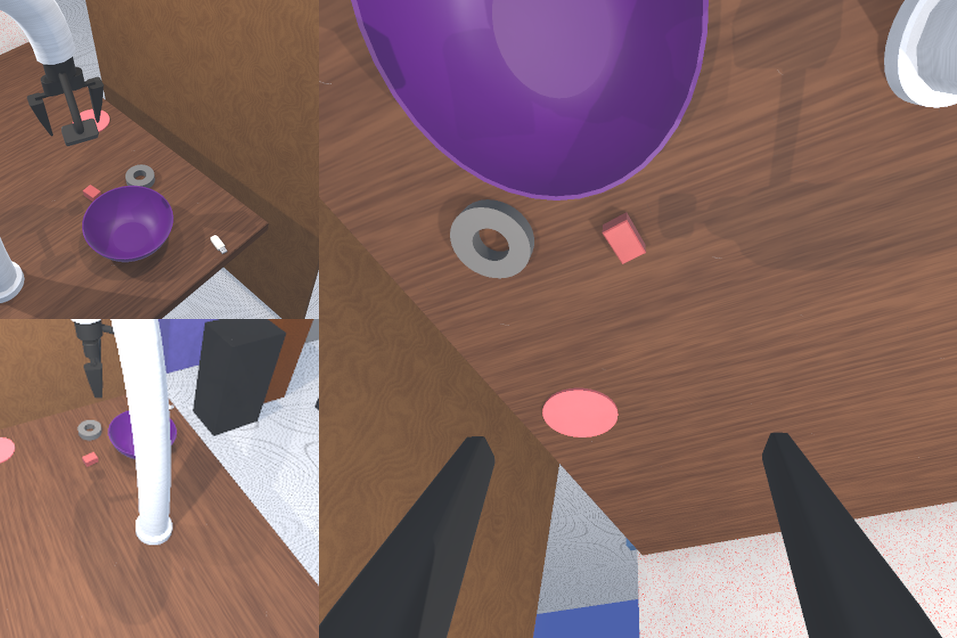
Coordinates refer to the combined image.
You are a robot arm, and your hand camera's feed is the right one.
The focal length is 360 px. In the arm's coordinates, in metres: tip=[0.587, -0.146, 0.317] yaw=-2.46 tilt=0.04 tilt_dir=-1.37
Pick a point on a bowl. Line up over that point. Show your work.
Bowl: pixel (541, 83)
Where the gripper would land: (625, 184)
Error right in the picture ~ -0.060 m
Error up in the picture ~ 0.076 m
Picture right, in the arm's axes = (cos(yaw), sin(yaw)) = (cos(-2.46), sin(-2.46)) = (-0.777, -0.630)
Picture up, in the arm's axes = (-sin(yaw), cos(yaw)) = (0.630, -0.777)
Move = error right * picture right + error up * picture up = -0.060 * (-0.777, -0.630) + 0.076 * (0.630, -0.777) = (0.095, -0.021) m
Target = tip + move = (0.587, -0.146) + (0.095, -0.021) = (0.682, -0.167) m
Length of the move = sqrt(0.095**2 + (-0.021)**2) = 0.097 m
Lined up before the move (within 0.02 m)? 0.097 >= 0.02, so no
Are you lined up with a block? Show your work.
Block: pixel (623, 238)
Where the gripper would land: (625, 184)
Error right in the picture ~ -0.003 m
Error up in the picture ~ -0.042 m
Picture right, in the arm's axes = (cos(yaw), sin(yaw)) = (cos(-2.46), sin(-2.46)) = (-0.777, -0.630)
Picture up, in the arm's axes = (-sin(yaw), cos(yaw)) = (0.630, -0.777)
Move = error right * picture right + error up * picture up = -0.003 * (-0.777, -0.630) + (-0.042) * (0.630, -0.777) = (-0.024, 0.035) m
Target = tip + move = (0.587, -0.146) + (-0.024, 0.035) = (0.563, -0.111) m
Length of the move = sqrt((-0.024)**2 + 0.035**2) = 0.042 m
Lined up (within 0.02 m)? 0.042 >= 0.02, so no
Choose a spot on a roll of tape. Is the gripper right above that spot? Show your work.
Roll of tape: pixel (483, 254)
Where the gripper would land: (625, 184)
Error right in the picture ~ -0.135 m
Error up in the picture ~ -0.058 m
Picture right, in the arm's axes = (cos(yaw), sin(yaw)) = (cos(-2.46), sin(-2.46)) = (-0.777, -0.630)
Picture up, in the arm's axes = (-sin(yaw), cos(yaw)) = (0.630, -0.777)
Move = error right * picture right + error up * picture up = -0.135 * (-0.777, -0.630) + (-0.058) * (0.630, -0.777) = (0.068, 0.130) m
Target = tip + move = (0.587, -0.146) + (0.068, 0.130) = (0.655, -0.016) m
Length of the move = sqrt(0.068**2 + 0.130**2) = 0.147 m
Lined up (within 0.02 m)? 0.147 >= 0.02, so no
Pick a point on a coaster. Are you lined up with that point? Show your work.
Coaster: pixel (580, 412)
Where the gripper would land: (625, 184)
Error right in the picture ~ -0.071 m
Error up in the picture ~ -0.308 m
Picture right, in the arm's axes = (cos(yaw), sin(yaw)) = (cos(-2.46), sin(-2.46)) = (-0.777, -0.630)
Picture up, in the arm's axes = (-sin(yaw), cos(yaw)) = (0.630, -0.777)
Move = error right * picture right + error up * picture up = -0.071 * (-0.777, -0.630) + (-0.308) * (0.630, -0.777) = (-0.139, 0.284) m
Target = tip + move = (0.587, -0.146) + (-0.139, 0.284) = (0.448, 0.138) m
Length of the move = sqrt((-0.139)**2 + 0.284**2) = 0.316 m
Lined up (within 0.02 m)? 0.316 >= 0.02, so no
